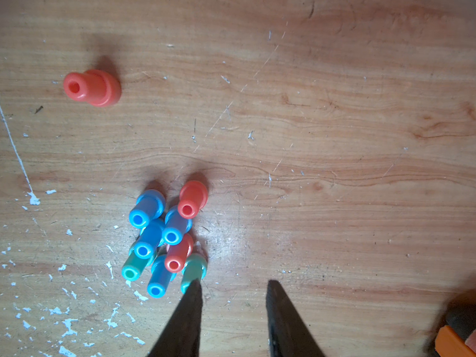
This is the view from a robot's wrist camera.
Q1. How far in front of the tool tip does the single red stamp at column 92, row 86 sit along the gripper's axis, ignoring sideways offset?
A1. 9.8 cm

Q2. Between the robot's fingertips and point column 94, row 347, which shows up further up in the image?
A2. the robot's fingertips

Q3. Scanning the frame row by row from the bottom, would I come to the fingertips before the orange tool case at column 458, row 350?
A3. no

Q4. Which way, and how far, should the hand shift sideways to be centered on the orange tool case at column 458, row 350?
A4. 23.1 cm to the right

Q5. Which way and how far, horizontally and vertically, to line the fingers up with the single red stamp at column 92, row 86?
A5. 10.3 cm to the left and 7.1 cm up

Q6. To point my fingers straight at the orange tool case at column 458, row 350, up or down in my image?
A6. down

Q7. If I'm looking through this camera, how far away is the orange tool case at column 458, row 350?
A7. 22.1 cm

